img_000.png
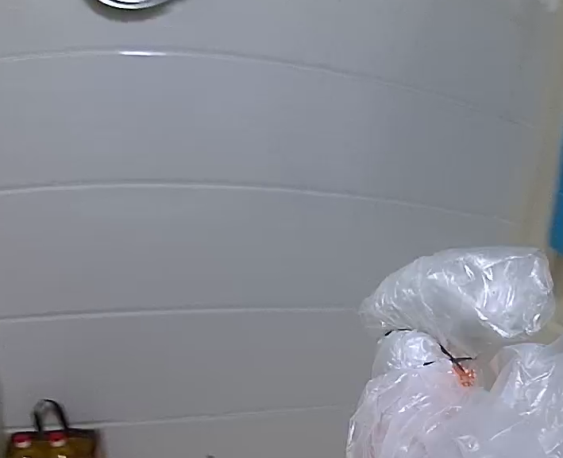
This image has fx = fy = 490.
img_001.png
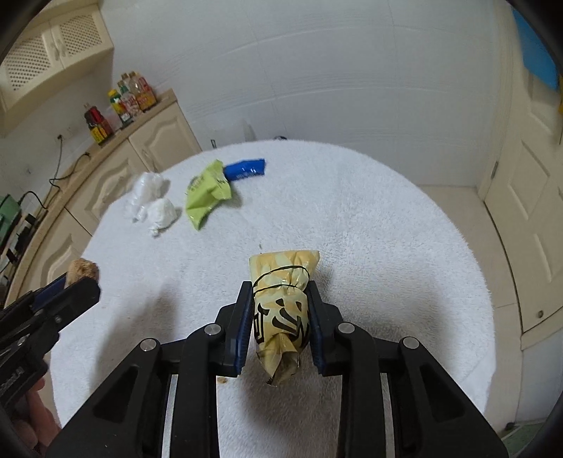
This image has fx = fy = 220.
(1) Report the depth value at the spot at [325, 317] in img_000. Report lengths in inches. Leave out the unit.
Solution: 45.9
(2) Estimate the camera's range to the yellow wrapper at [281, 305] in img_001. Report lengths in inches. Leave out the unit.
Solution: 3.6
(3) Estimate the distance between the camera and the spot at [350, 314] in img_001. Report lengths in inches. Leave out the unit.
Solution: 4.9
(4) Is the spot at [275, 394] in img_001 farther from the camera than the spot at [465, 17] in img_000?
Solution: No.
